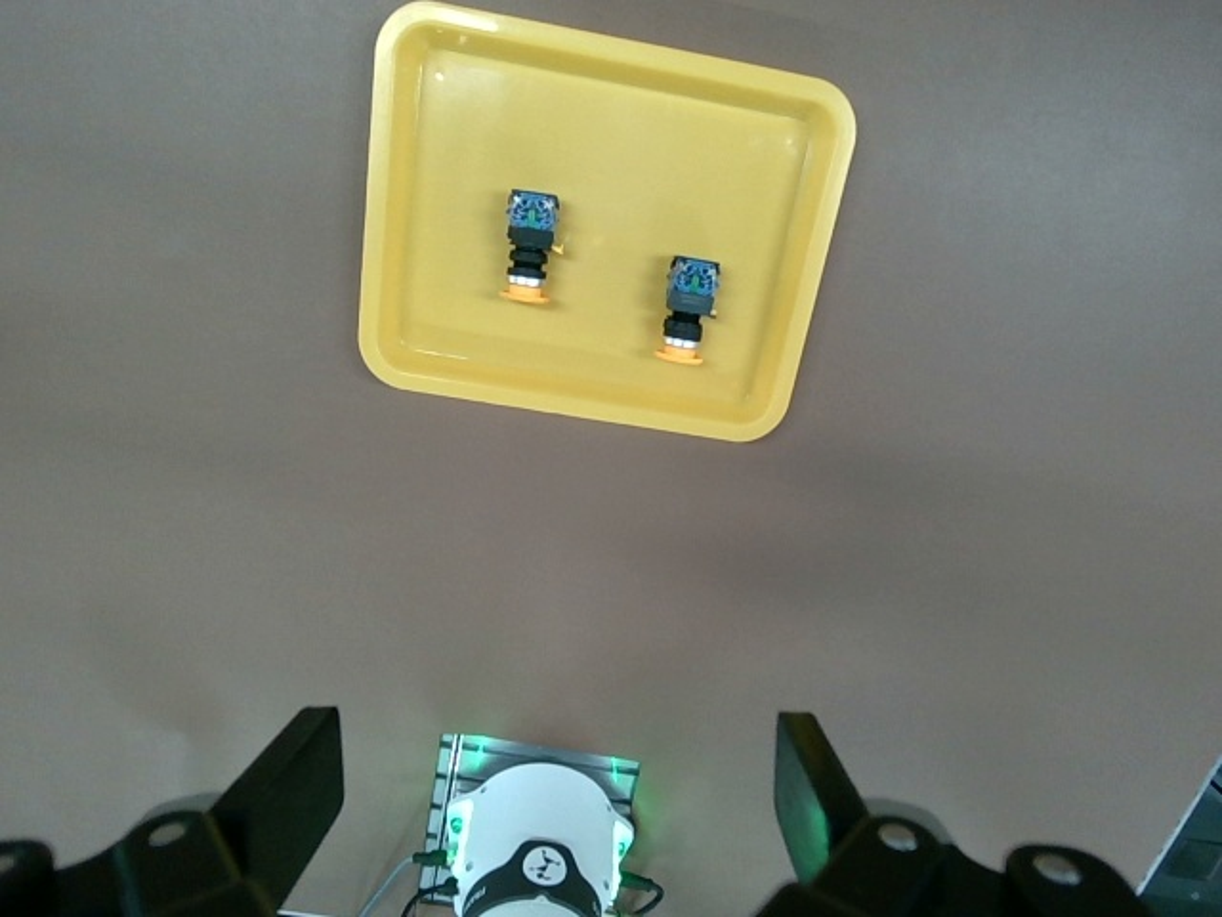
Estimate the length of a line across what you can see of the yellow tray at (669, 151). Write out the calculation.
Actual span ~ 33.0 cm
Edges: (369, 186), (820, 271)
Span in pixels = sqrt((820 - 369)**2 + (271 - 186)**2) = 459 px
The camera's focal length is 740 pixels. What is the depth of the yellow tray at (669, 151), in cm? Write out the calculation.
Depth = focal length * actual span / span in pixels = 740 * 33.0 / 459 = 53.2 cm
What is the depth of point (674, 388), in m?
0.601
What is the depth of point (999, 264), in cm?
57.2
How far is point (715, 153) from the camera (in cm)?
54.1
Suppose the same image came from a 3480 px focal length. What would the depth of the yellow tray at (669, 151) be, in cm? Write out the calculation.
Depth = focal length * actual span / span in pixels = 3480 * 33.0 / 459 = 250.2 cm
